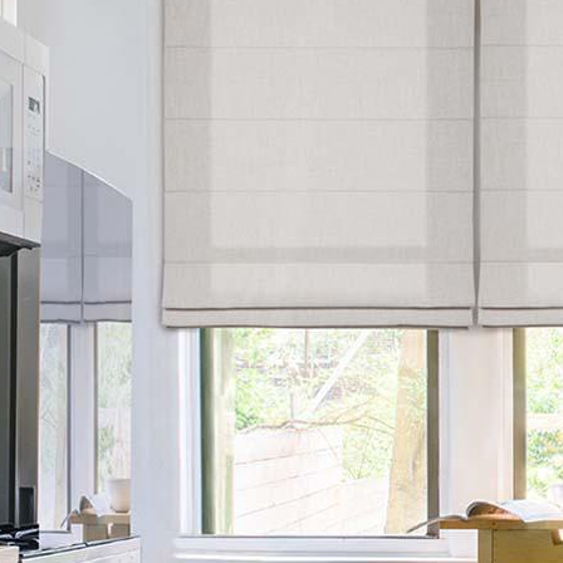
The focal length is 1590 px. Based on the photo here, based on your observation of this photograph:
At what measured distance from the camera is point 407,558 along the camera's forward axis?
432cm

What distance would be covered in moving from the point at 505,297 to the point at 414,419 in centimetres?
44

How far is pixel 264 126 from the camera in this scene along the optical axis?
434cm

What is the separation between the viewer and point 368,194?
4.31m

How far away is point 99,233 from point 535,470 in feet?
5.06

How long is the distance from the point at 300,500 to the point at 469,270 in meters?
0.79

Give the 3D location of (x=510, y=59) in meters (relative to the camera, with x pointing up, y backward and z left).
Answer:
(0.59, -4.33, -0.61)

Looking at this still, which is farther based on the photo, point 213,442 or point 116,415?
point 213,442

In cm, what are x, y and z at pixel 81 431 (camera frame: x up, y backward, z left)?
(-31, -330, 42)

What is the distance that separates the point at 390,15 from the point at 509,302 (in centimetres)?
84

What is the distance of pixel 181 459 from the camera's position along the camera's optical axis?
435 cm

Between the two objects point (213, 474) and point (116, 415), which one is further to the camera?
point (213, 474)

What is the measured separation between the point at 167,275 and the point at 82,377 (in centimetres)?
100

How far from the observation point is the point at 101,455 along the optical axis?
3.44 m

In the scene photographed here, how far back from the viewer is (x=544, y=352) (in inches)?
173

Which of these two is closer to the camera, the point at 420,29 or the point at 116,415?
the point at 116,415

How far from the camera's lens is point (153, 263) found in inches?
171

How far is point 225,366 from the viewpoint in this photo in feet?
14.6

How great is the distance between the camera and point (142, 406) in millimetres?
4318

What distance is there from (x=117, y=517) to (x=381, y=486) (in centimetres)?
122

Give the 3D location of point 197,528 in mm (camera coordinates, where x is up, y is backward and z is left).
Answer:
(-688, -4397, 233)
